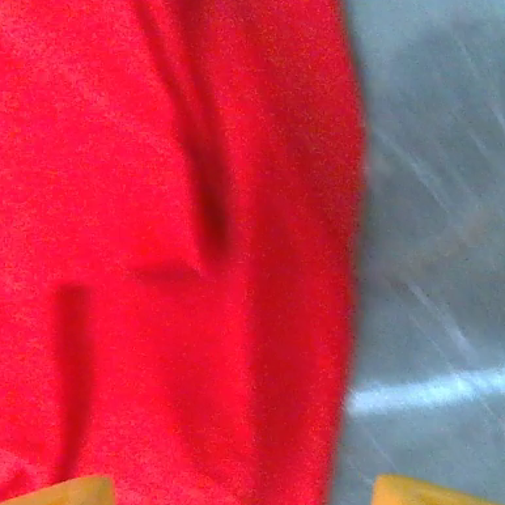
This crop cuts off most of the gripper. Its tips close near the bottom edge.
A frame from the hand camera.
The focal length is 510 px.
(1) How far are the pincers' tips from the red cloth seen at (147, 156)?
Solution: 8.5 centimetres
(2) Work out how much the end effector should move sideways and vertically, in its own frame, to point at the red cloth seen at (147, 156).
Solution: 2.4 centimetres to the left, 5.0 centimetres up
